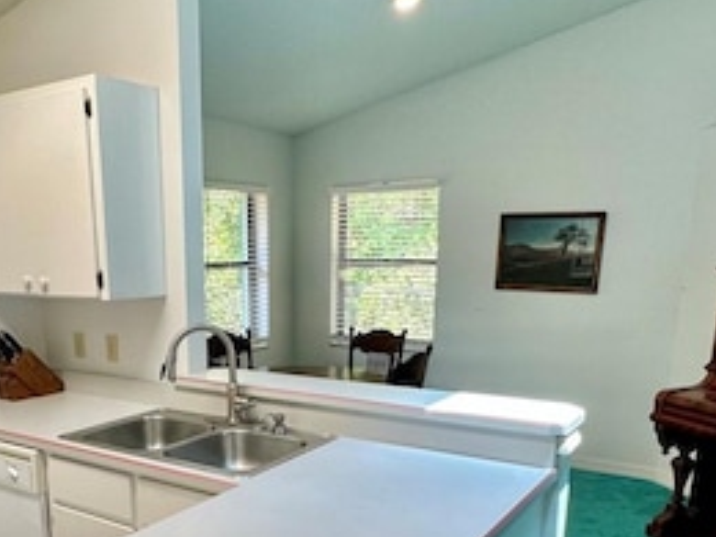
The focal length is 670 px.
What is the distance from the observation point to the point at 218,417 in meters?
2.47

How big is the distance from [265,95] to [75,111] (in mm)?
2581

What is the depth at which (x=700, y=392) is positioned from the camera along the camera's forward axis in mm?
3463

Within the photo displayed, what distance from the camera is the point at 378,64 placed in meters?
4.83

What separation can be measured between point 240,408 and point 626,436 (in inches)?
127

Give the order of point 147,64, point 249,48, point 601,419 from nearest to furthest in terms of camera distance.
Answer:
point 147,64
point 249,48
point 601,419

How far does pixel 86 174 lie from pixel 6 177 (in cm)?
45

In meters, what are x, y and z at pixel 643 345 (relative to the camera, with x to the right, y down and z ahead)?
(1.77, 0.56, 4.67)

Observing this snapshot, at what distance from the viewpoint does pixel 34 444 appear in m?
2.22

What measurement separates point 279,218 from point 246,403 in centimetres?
369

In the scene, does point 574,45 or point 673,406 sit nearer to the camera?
point 673,406

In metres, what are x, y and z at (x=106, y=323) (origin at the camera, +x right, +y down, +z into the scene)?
(-1.16, 0.26, 2.96)

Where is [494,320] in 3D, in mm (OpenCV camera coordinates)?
(947, 445, 5204)

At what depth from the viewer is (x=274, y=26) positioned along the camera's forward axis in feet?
12.7

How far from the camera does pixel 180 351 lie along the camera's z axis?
8.76 feet

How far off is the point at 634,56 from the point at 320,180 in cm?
237

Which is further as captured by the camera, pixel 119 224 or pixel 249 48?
pixel 249 48

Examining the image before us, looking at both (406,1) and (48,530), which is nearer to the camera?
(48,530)

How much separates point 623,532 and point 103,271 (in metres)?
3.04

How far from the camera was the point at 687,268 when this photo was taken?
4383 mm

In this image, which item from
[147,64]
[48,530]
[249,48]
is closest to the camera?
[48,530]

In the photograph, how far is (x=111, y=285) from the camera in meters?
2.46

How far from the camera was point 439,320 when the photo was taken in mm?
5475
